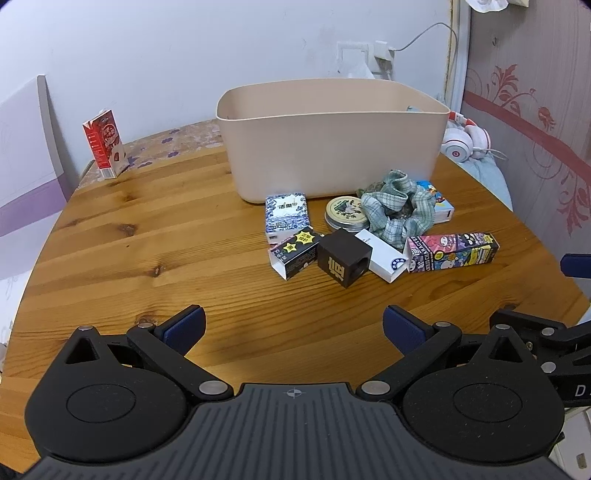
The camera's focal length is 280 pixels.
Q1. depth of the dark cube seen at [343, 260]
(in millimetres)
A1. 236 mm, roughly.

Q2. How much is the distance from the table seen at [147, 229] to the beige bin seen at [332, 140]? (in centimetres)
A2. roughly 26.1 cm

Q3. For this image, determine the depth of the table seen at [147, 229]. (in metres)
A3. It's 0.333 m away.

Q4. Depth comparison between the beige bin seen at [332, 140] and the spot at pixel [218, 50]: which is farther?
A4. The spot at pixel [218, 50] sits farther back.

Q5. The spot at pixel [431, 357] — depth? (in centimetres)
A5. Approximately 7.1 cm.

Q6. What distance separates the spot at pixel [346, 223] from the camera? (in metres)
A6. It's roughly 0.286 m from the lens.

